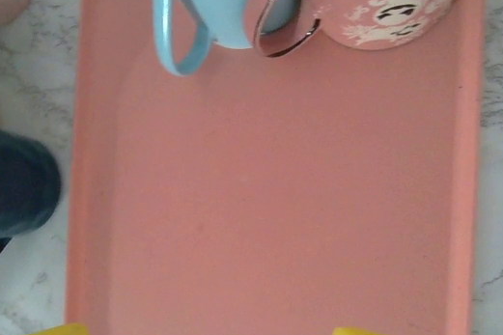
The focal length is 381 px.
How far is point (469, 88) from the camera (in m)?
0.213
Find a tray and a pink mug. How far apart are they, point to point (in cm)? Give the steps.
Tray: at (287, 215), depth ≈ 25.0 cm
Pink mug: at (381, 1), depth ≈ 17.7 cm
Difference across the image ≈ 10.8 cm
Depth difference = 25.0 - 17.7 = 7.3 cm
Total distance = √(difference across the image² + depth difference²) = √(10.8² + 7.3²) = 13.0 cm
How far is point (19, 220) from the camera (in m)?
0.280
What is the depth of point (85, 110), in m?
0.302
